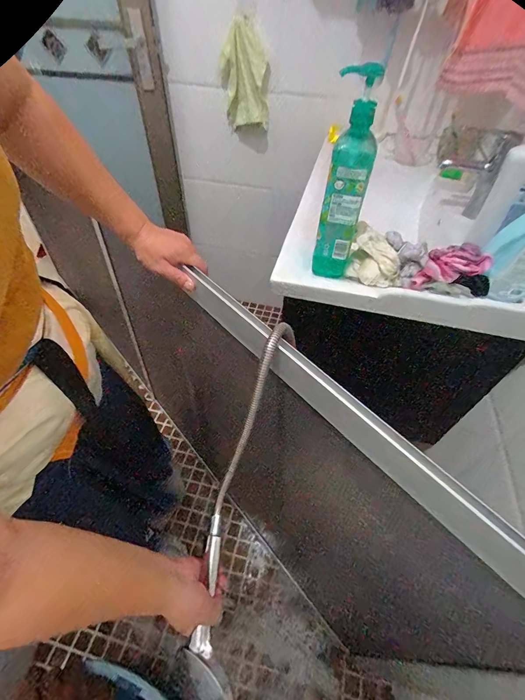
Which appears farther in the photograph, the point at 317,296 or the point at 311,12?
the point at 311,12

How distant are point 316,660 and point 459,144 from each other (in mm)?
1475

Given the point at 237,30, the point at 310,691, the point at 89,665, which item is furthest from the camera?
the point at 237,30

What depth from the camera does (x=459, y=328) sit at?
53.8 cm

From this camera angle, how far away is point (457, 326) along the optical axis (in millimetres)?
535

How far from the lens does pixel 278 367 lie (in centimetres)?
40.9

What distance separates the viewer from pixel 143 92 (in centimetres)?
106.9

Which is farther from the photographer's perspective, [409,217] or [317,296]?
[409,217]

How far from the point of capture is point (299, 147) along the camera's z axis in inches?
45.10

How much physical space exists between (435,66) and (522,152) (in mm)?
494

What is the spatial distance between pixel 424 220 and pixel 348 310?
582 millimetres

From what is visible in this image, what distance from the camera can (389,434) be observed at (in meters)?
0.322

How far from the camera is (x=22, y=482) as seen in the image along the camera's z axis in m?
0.362

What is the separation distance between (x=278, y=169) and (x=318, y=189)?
0.229 m

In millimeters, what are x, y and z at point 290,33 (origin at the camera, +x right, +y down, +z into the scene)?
(78, -892, 904)

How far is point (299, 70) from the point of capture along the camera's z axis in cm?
97.0

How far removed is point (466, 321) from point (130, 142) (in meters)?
1.263

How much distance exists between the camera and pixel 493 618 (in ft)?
1.170

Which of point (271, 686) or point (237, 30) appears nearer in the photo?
point (271, 686)

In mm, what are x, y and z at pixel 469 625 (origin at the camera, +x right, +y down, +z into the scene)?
(247, 330, 385)

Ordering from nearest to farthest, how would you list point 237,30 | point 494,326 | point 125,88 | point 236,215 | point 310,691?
point 494,326 → point 310,691 → point 237,30 → point 125,88 → point 236,215

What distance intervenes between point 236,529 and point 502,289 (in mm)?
938

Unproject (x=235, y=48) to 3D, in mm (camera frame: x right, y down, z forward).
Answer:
(-84, -920, 981)
